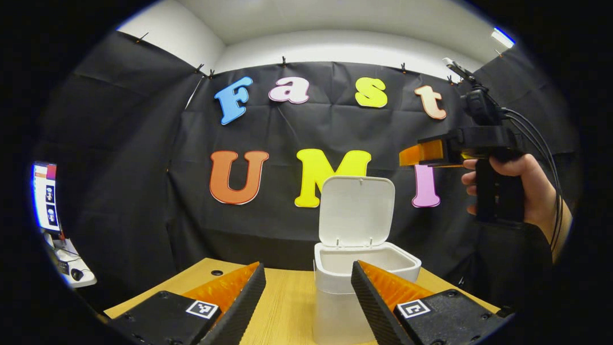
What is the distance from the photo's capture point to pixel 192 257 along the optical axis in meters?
0.720

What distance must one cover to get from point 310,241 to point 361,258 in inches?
14.55

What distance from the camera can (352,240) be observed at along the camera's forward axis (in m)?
0.406

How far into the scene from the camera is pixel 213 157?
2.704 feet

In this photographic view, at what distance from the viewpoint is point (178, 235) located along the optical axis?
737mm

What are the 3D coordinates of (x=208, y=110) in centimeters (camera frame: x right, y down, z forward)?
(-56.2, -41.7, 88.9)

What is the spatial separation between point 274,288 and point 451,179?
971mm

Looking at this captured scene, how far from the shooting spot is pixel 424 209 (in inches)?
28.52

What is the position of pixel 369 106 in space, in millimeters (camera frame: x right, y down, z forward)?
(322, -397, 859)

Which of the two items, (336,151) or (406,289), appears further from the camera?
(336,151)

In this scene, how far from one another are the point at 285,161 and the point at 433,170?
2.335ft

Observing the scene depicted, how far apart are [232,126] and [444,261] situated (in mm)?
1351

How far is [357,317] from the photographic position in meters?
0.212

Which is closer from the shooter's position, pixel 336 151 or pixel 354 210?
pixel 354 210

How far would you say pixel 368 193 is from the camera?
0.411 meters

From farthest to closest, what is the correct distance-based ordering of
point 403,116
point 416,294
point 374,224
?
point 403,116 → point 374,224 → point 416,294

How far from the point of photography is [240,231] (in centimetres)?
74.3

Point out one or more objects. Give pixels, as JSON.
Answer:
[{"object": "desk", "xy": [285, 328]}, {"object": "bin", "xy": [348, 288]}]
